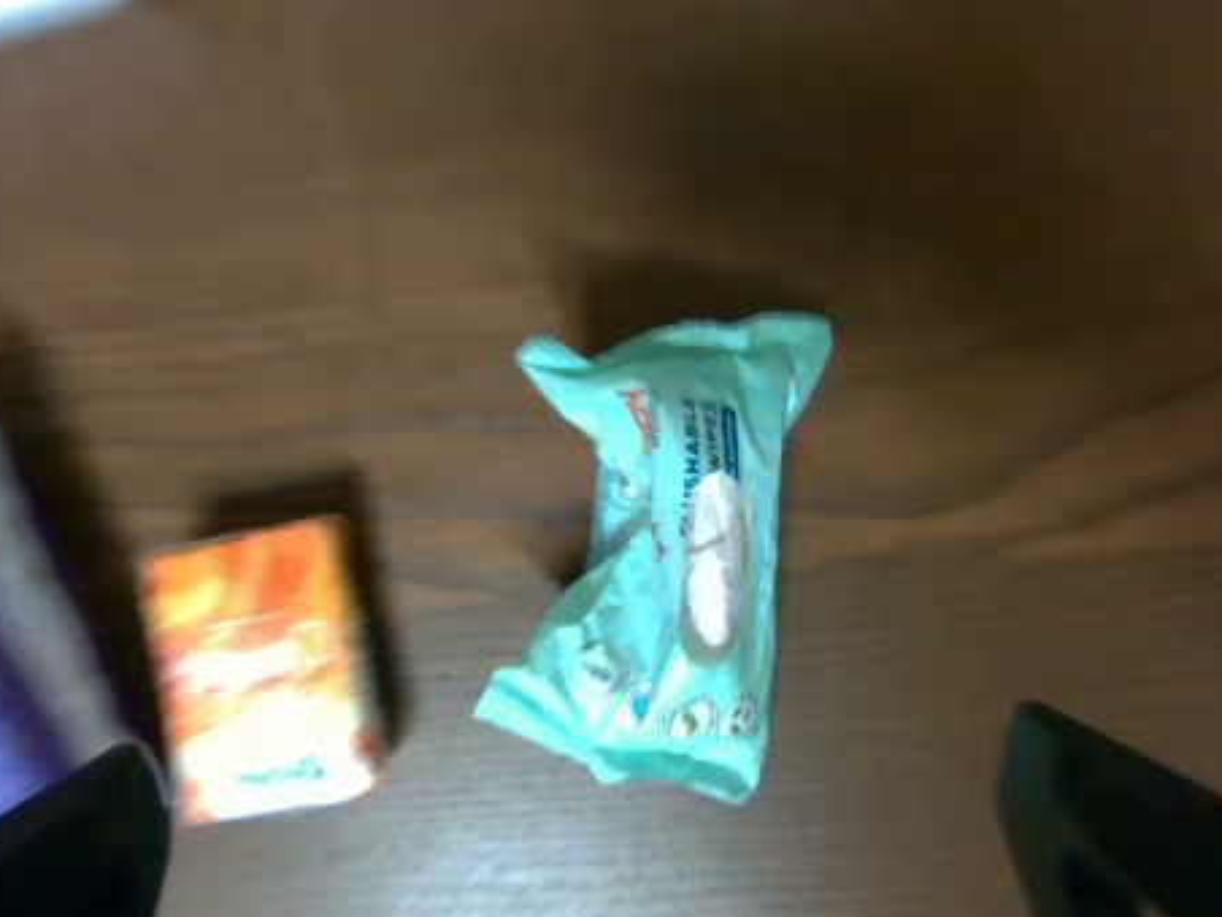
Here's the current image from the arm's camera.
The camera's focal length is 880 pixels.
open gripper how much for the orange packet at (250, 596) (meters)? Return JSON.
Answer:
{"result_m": 0.054}
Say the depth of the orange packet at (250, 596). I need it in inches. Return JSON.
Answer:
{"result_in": 8.9}
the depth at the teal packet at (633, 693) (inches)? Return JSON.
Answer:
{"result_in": 8.2}
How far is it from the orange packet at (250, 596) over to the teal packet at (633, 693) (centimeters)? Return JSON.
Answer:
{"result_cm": 10.1}
